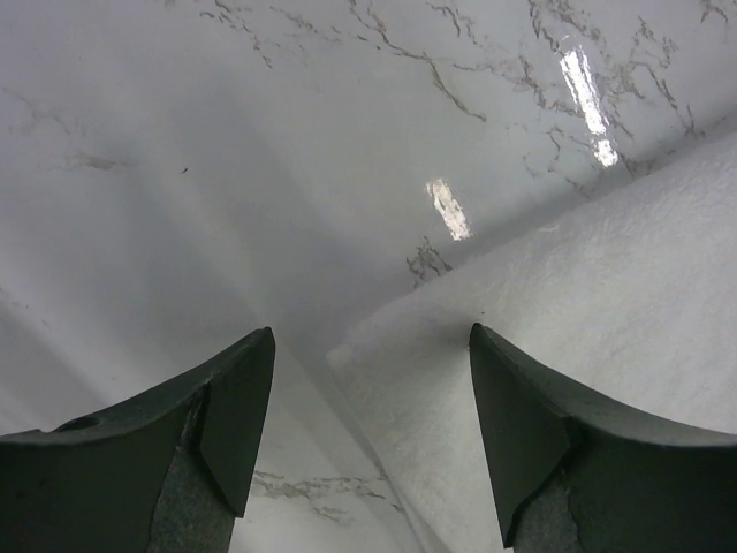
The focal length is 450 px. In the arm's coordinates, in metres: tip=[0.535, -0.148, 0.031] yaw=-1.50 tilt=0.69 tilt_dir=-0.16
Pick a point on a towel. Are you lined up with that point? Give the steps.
Towel: at (617, 294)
Going straight down, the gripper lands at: (362, 320)
Error right in the picture ≈ 0.106 m
Error up in the picture ≈ 0.005 m
Picture right, in the arm's axes = (cos(yaw), sin(yaw)) = (cos(-1.50), sin(-1.50)) = (0.071, -0.997)
Picture up, in the arm's axes = (-sin(yaw), cos(yaw)) = (0.997, 0.071)
Move = error right · picture right + error up · picture up = 0.106 · (0.071, -0.997) + 0.005 · (0.997, 0.071) = (0.013, -0.105) m
Target = tip + move = (0.535, -0.148) + (0.013, -0.105) = (0.548, -0.253) m
Distance to move = √(0.013² + (-0.105)²) = 0.106 m
Lined up (within 0.02 m)? 0.106 ≥ 0.02, so no
